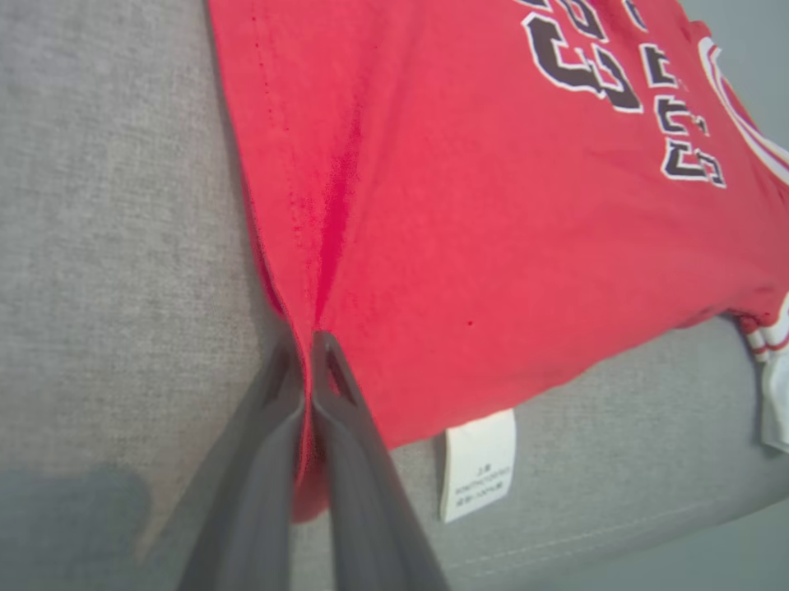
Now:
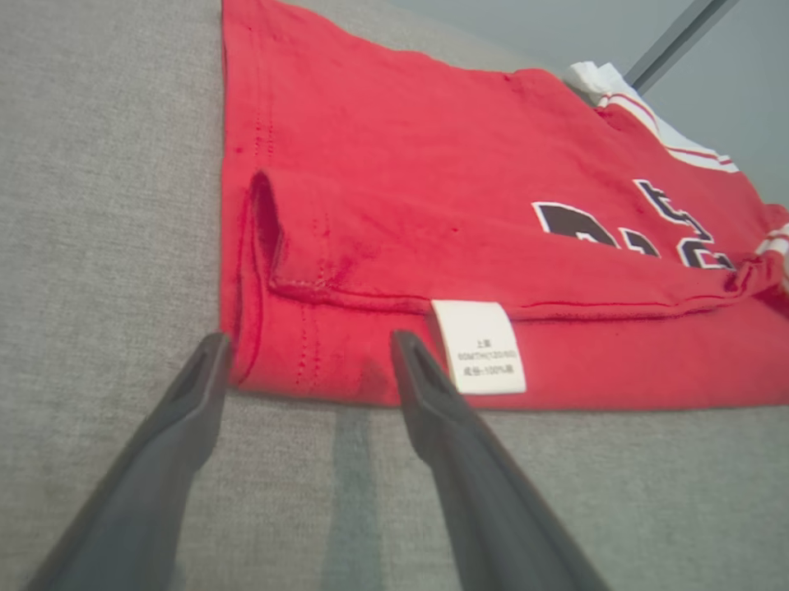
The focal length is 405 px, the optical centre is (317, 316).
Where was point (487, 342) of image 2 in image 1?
moved
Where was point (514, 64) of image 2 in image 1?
out of view
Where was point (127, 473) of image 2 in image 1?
on the gripper
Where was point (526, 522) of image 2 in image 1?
on the gripper
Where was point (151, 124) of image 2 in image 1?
out of view
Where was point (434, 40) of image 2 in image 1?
out of view
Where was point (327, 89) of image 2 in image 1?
out of view
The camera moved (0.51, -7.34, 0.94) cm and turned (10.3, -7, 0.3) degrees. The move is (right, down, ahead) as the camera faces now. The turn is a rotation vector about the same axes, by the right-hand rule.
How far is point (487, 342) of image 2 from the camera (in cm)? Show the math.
Match in image 1: it moved, so can't triangulate
Estimated depth ~ 13.0 cm
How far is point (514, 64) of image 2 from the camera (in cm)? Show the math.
Match in image 1: out of view, so can't triangulate
Estimated depth ~ 30.4 cm
